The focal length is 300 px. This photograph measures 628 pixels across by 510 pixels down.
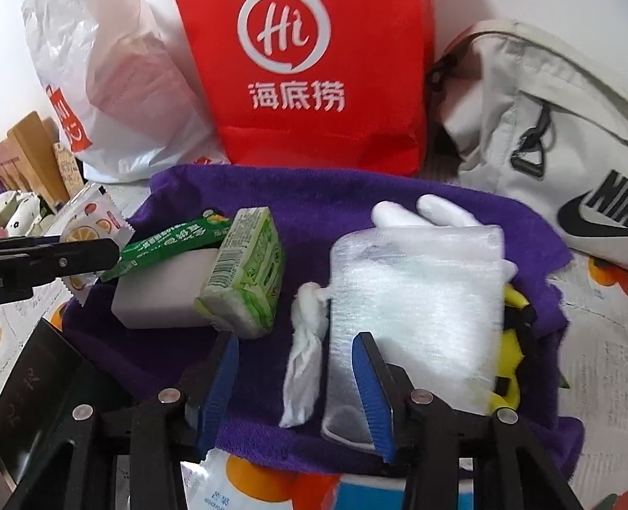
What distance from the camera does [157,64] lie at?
257mm

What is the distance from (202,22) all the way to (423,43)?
19.9 cm

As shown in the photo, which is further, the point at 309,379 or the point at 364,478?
the point at 309,379

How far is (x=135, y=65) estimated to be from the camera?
0.23 metres

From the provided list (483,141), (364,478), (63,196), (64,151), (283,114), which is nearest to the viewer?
(364,478)

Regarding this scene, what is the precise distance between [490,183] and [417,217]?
0.13m

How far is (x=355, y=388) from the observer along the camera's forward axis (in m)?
0.13

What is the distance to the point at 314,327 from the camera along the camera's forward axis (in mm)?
169

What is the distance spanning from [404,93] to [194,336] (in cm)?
24.5

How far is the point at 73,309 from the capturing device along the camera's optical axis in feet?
0.56

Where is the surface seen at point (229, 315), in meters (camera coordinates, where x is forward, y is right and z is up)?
(0.164, -0.048, -0.035)

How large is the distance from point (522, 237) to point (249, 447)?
0.753ft

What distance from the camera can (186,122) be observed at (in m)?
0.31

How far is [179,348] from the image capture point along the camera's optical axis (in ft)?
0.62

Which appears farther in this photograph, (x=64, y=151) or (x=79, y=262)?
(x=64, y=151)

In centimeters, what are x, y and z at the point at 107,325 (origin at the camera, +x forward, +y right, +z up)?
(19.2, -16.2, -5.5)

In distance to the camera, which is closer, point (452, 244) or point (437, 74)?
point (452, 244)

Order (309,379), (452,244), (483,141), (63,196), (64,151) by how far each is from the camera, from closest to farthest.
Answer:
(452,244) < (309,379) < (483,141) < (64,151) < (63,196)

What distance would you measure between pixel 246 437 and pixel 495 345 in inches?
4.72

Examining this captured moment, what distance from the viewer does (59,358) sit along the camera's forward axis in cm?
12.5

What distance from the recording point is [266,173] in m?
0.26

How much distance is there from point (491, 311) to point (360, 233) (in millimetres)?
77

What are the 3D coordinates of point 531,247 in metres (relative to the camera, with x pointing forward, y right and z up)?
(0.180, 0.162, 0.006)
